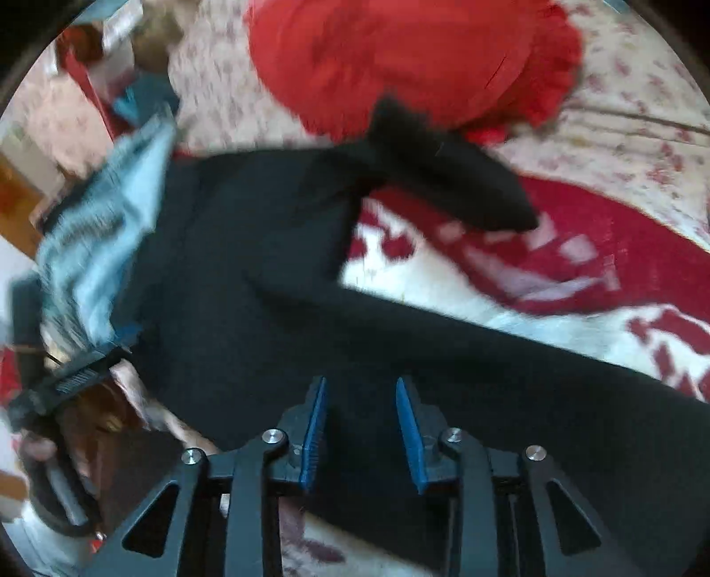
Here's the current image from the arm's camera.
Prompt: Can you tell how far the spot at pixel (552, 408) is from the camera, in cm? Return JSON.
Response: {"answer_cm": 9.4}

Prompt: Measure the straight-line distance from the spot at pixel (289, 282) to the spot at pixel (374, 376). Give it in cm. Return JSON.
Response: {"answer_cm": 7.3}

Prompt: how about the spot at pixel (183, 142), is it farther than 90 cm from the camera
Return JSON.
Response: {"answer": false}

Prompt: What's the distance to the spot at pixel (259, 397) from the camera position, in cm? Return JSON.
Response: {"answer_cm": 14.3}

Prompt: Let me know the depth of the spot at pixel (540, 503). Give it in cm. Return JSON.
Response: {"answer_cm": 4.5}

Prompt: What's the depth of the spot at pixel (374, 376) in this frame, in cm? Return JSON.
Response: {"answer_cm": 12.8}

